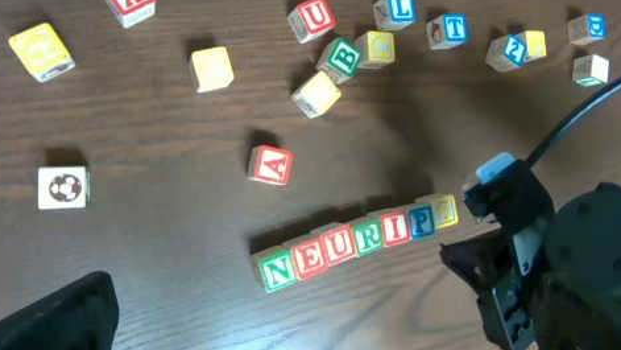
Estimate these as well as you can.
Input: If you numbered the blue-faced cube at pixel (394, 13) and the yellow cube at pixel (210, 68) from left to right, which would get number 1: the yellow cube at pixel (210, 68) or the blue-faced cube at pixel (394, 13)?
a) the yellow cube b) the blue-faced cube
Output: a) the yellow cube
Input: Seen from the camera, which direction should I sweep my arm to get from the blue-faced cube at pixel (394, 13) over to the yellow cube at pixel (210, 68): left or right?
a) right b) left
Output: b) left
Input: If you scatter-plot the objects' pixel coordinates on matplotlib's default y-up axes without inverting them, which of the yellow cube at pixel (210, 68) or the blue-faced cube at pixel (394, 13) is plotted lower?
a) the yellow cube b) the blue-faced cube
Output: b) the blue-faced cube
